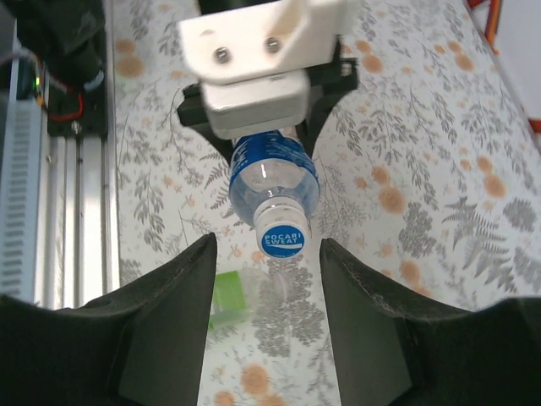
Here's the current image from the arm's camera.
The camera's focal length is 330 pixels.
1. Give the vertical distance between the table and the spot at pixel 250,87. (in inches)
It's 12.4 inches up.
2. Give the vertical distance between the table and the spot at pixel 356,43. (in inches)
Its height is 0.0 inches.
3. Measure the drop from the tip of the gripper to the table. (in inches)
The tips are 10.8 inches up.
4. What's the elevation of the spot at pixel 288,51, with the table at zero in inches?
It's 12.9 inches up.
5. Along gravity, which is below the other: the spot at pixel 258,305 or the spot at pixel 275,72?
The spot at pixel 258,305 is lower.
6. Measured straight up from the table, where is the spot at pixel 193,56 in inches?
It's 12.4 inches up.
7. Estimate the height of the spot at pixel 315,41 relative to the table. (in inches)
It's 13.0 inches up.
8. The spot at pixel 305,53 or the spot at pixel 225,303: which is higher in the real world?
The spot at pixel 305,53 is higher.
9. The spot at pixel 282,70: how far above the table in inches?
Its height is 12.6 inches.
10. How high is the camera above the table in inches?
The camera is at 16.4 inches.
